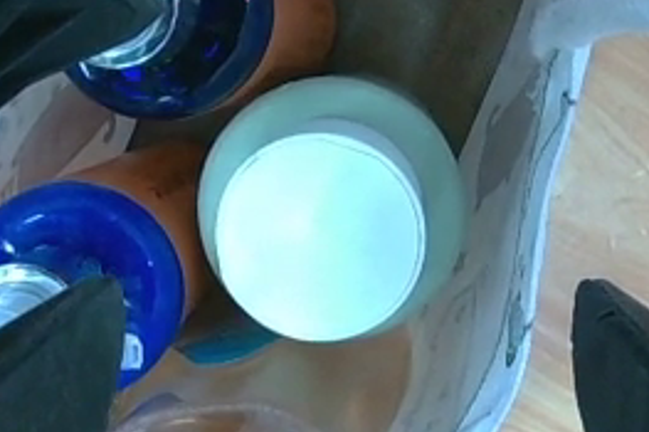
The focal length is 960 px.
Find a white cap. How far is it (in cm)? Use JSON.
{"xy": [319, 233], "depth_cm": 21.2}
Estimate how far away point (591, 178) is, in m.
0.37
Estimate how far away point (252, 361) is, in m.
0.24
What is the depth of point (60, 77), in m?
0.29
